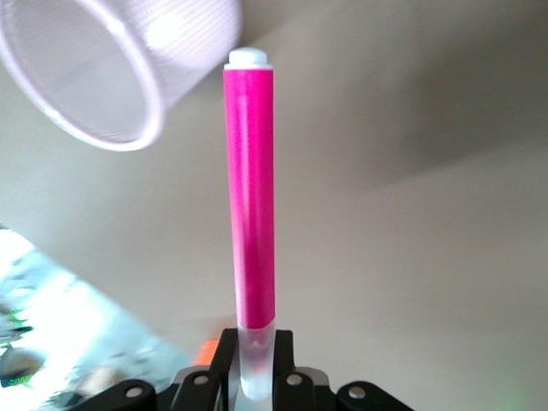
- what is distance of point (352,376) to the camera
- about 55.3 cm
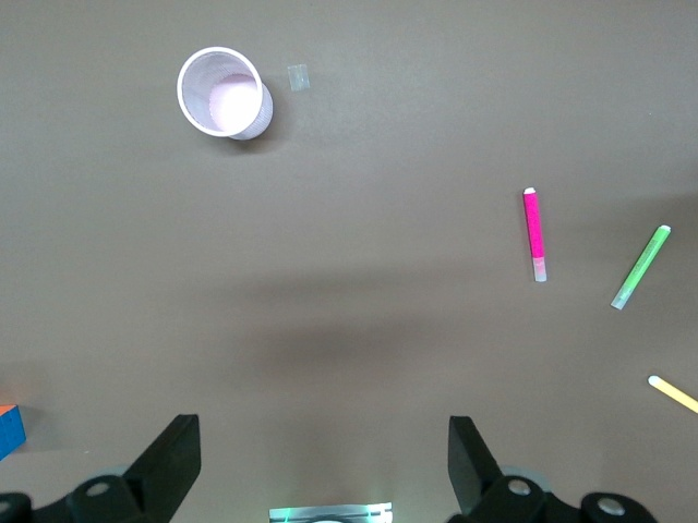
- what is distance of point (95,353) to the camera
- about 60.2 cm
